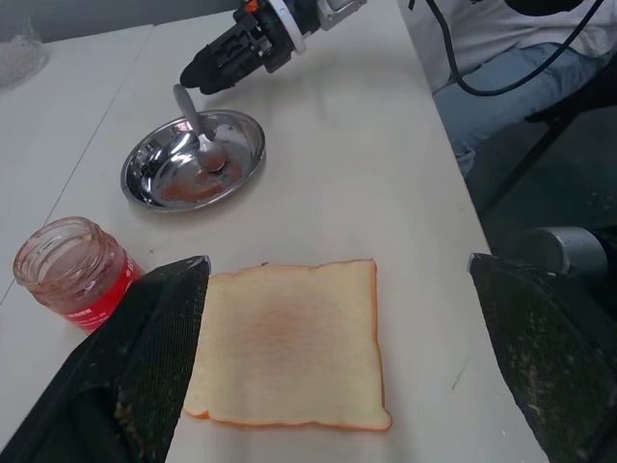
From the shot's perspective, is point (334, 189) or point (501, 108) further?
point (501, 108)

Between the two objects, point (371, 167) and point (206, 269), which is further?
point (371, 167)

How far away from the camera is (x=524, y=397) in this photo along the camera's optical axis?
77mm

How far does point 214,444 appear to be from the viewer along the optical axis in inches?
8.55

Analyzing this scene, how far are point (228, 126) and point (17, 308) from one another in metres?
0.242

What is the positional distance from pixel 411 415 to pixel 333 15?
1.154ft

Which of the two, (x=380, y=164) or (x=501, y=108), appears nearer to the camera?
(x=380, y=164)

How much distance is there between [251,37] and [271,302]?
0.265m

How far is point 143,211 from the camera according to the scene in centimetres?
35.3

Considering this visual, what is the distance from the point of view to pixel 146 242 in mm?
328

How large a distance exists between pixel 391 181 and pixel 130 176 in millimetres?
242

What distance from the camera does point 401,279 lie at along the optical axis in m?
0.262

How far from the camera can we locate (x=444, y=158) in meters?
0.329

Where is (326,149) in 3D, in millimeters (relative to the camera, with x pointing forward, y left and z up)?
(361, -16, 81)

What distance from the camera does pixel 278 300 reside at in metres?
0.257

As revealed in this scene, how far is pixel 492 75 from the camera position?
783 mm

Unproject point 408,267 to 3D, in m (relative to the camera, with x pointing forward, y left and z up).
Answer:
(0.267, -0.070, -0.023)

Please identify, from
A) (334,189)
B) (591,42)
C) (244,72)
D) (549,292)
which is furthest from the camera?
(591,42)

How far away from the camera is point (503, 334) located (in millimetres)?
84

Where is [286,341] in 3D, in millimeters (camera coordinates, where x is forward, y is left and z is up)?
(238, 14, -67)

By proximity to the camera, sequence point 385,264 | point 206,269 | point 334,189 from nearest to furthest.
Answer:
point 206,269 < point 385,264 < point 334,189

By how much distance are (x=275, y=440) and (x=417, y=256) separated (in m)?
0.152

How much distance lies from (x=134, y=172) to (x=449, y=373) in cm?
32.2
